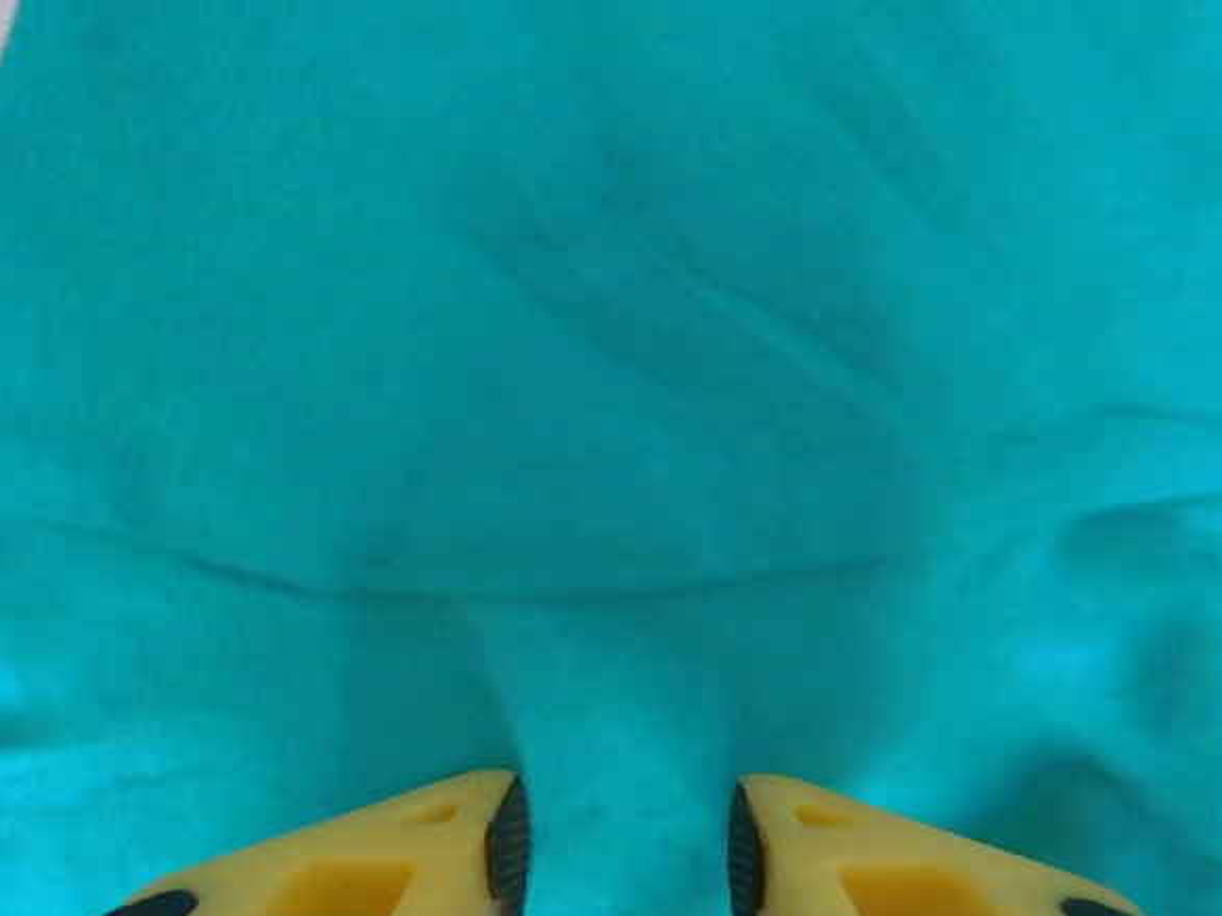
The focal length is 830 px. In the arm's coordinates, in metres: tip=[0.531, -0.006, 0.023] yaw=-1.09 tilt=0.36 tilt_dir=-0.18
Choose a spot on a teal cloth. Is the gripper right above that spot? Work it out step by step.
Teal cloth: at (642, 403)
Where the gripper would land: (627, 809)
Gap right in the picture ≈ 0.000 m
Gap up in the picture ≈ 0.046 m
Picture right, in the arm's axes = (cos(yaw), sin(yaw)) = (cos(-1.09), sin(-1.09)) = (0.462, -0.887)
Picture up, in the arm's axes = (-sin(yaw), cos(yaw)) = (0.887, 0.462)
Move = gap right * picture right + gap up * picture up = 0.000 * (0.462, -0.887) + 0.046 * (0.887, 0.462) = (0.041, 0.021) m
New position = tip + move = (0.531, -0.006) + (0.041, 0.021) = (0.572, 0.015) m
Length of the move = sqrt(0.041^2 + 0.021^2) = 0.046 m
Lined up (within 0.02 m)? 0.046 >= 0.02, so no
